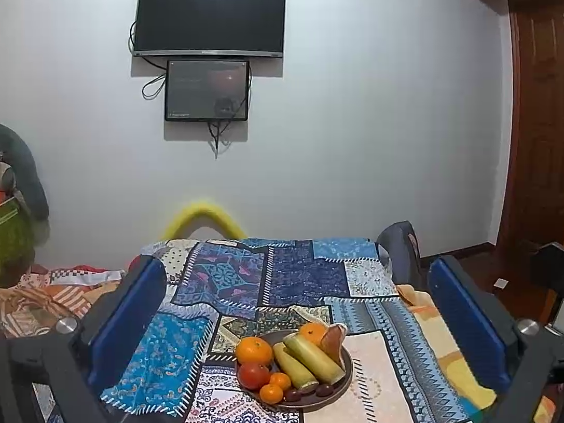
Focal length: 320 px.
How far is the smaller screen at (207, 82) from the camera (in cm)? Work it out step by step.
Real span ≈ 29.2 cm
Edge pixels: (206, 123), (208, 60)
Span in pixels = √((208 - 206)² + (123 - 60)²) = 63 px
Depth = focal length · real span / span in pixels = 320 · 29.2 / 63 = 148.3 cm
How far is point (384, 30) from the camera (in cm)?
165.7
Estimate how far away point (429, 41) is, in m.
1.747
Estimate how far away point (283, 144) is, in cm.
160.9
